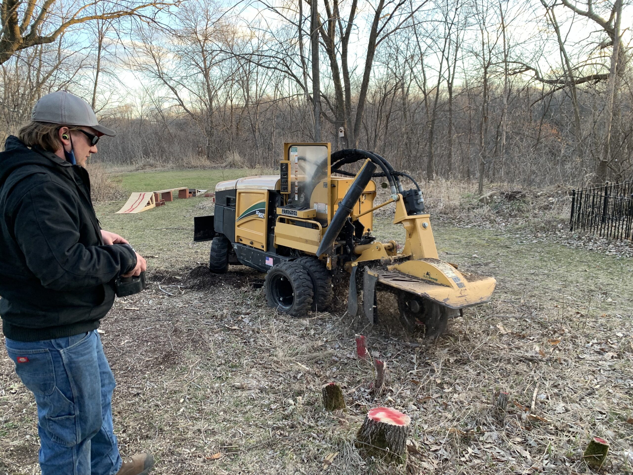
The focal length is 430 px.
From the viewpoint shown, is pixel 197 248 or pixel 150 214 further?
pixel 150 214

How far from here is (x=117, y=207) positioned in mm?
14727

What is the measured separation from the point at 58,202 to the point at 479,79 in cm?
1624

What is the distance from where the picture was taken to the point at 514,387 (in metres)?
3.41

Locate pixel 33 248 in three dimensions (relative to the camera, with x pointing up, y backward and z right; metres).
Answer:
(-0.05, -1.73, -1.14)

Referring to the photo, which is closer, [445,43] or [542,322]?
[542,322]

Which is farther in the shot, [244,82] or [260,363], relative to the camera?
[244,82]

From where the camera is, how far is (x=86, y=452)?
2074mm

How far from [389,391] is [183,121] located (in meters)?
33.1

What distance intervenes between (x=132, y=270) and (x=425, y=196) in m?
12.0

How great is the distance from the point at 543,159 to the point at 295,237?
11205 millimetres

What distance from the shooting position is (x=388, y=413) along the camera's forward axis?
271cm

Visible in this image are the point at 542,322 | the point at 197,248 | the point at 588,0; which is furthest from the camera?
the point at 588,0

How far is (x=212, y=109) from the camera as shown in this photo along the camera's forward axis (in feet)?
93.8

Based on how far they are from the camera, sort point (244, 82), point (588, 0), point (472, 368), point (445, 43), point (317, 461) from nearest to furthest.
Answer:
point (317, 461) < point (472, 368) < point (588, 0) < point (445, 43) < point (244, 82)

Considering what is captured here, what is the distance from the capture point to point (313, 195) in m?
5.10

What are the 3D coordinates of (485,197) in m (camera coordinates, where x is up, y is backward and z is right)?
(1.09, -11.51, 4.54)

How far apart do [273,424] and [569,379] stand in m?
2.46

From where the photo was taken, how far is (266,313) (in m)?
5.10

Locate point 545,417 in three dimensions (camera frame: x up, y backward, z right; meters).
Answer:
(-1.29, -3.05, 1.63)

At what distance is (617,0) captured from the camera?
10.4 meters

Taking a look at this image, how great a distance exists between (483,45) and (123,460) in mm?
15506

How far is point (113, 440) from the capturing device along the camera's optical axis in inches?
92.2
